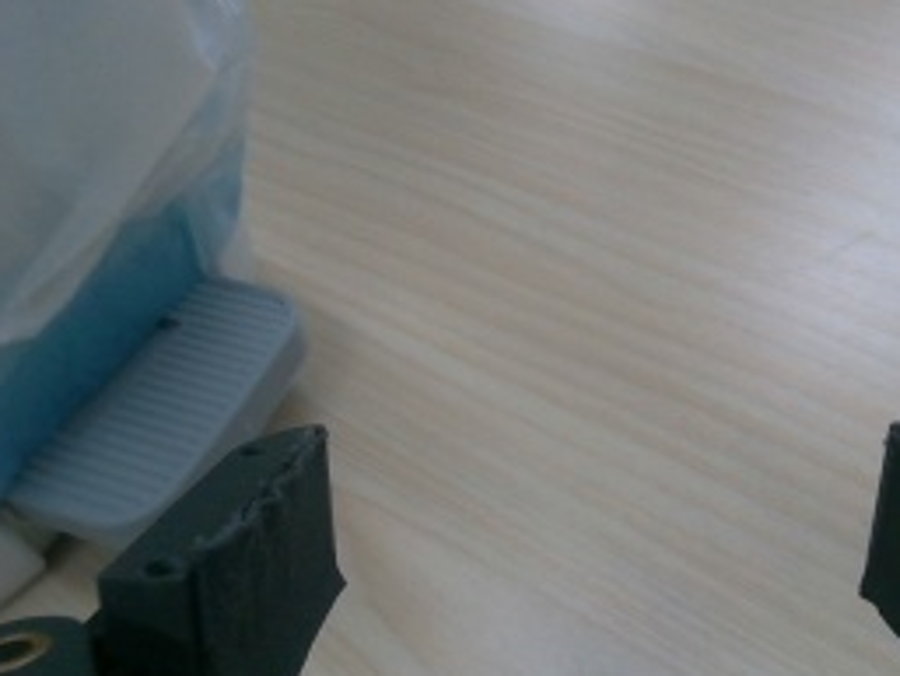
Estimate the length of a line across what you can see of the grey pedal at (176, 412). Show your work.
True size ~ 6.8 cm
Edge pixels: (68, 531), (282, 299)
Size in the image = sqrt((282 - 68)**2 + (531 - 299)**2) = 316 px
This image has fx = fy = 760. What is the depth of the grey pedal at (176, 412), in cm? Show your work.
Depth = focal length * true size / size in the image = 760 * 6.8 / 316 = 16.4 cm
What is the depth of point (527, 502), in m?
0.179
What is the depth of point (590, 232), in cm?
23.4
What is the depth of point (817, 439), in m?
0.187
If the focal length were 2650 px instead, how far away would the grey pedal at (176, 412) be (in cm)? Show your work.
Depth = focal length * true size / size in the image = 2650 * 6.8 / 316 = 57.0 cm
